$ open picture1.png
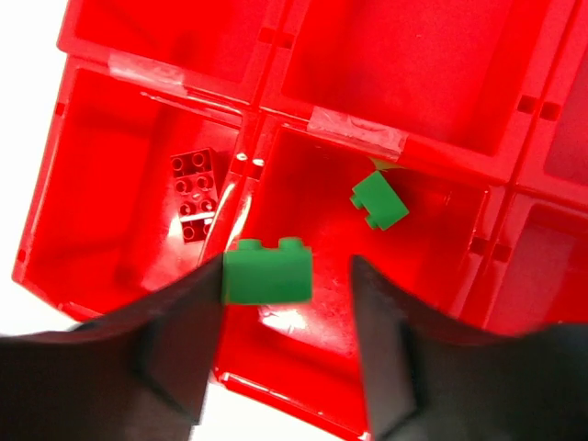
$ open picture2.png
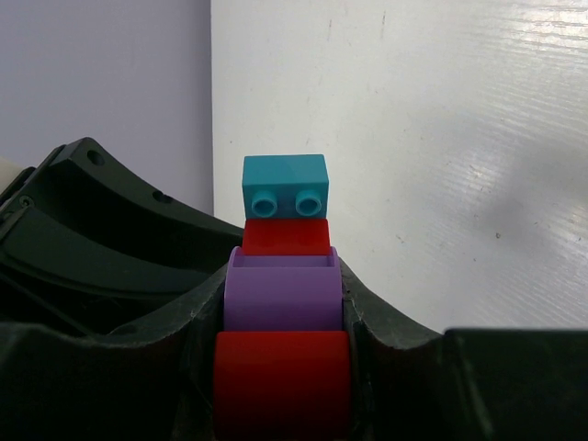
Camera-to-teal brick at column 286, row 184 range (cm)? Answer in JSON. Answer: {"result_cm": 12.7}
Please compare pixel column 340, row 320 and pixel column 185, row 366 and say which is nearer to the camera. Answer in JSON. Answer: {"result": "pixel column 185, row 366"}
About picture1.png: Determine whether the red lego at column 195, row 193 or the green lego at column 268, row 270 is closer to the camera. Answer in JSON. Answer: {"result": "green lego"}
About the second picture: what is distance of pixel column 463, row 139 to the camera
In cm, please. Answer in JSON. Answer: {"result_cm": 20.7}
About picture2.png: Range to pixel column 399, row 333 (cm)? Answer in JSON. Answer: {"result_cm": 7.2}
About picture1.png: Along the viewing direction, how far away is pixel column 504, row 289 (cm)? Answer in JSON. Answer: {"result_cm": 22.4}
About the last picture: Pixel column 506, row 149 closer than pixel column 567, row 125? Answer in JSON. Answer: {"result": false}
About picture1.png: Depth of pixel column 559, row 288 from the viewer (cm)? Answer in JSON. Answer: {"result_cm": 21.8}
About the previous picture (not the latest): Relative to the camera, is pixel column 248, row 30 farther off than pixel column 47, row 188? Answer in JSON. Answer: {"result": true}
